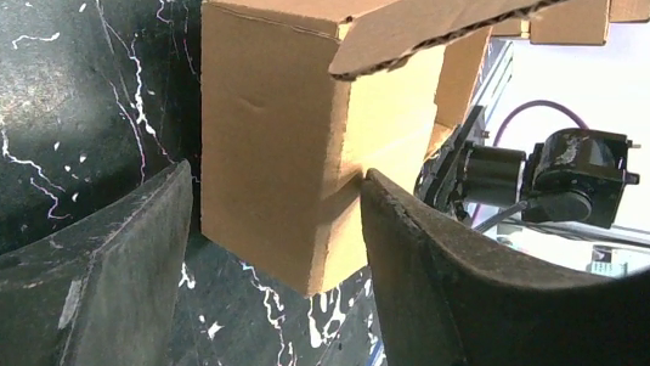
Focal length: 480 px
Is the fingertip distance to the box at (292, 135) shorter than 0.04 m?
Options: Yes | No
Yes
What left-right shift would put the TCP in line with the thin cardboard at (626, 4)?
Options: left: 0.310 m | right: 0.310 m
right: 0.310 m
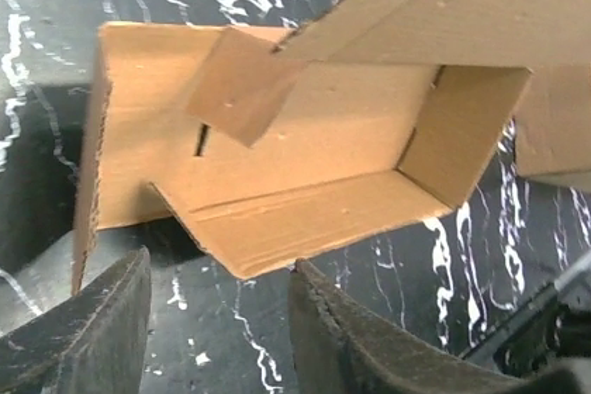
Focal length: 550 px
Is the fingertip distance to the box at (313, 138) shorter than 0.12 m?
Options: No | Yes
No
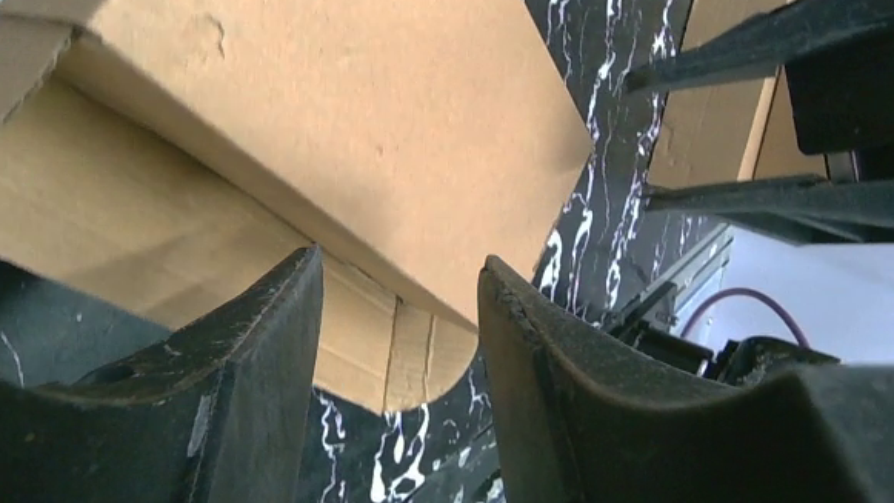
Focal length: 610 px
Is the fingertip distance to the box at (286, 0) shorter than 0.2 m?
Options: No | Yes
Yes
